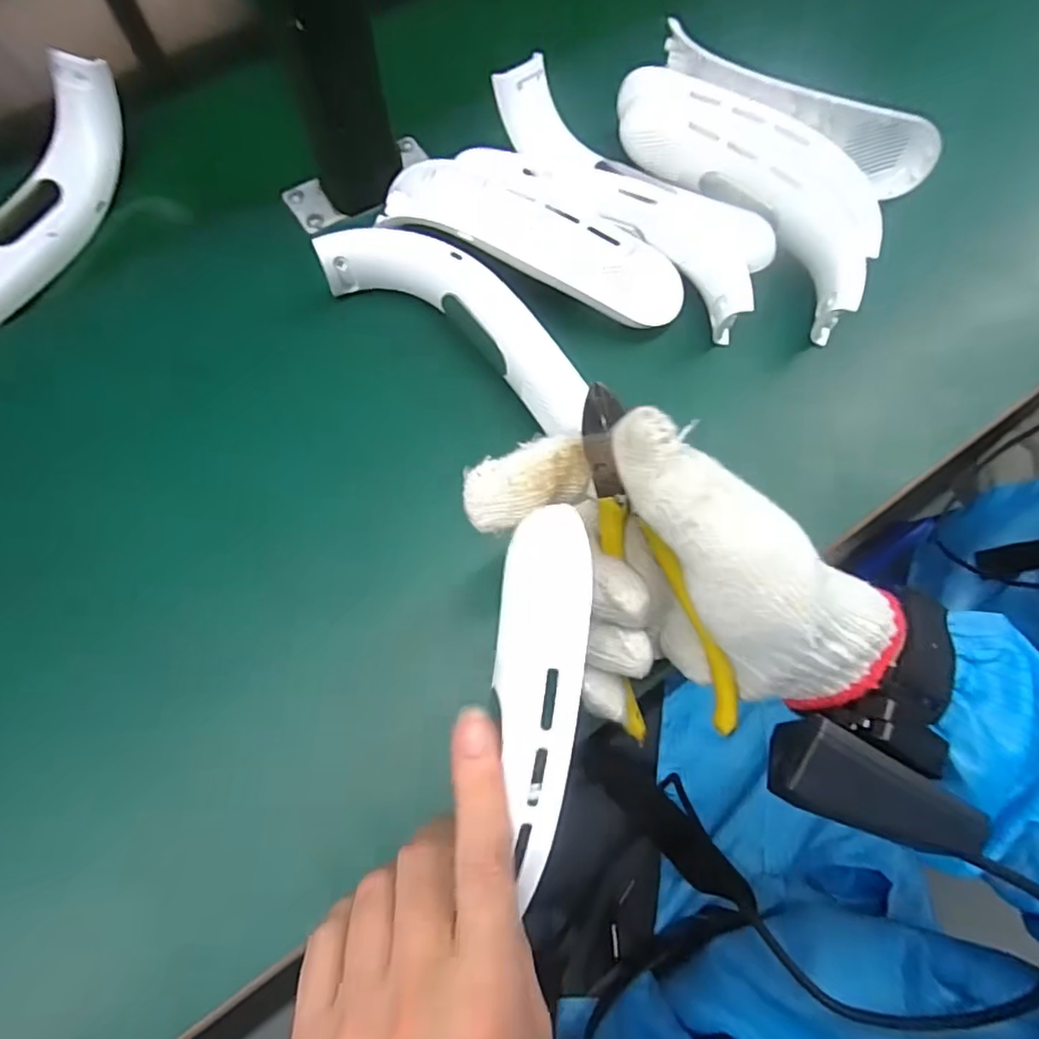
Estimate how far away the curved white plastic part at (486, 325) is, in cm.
33.4
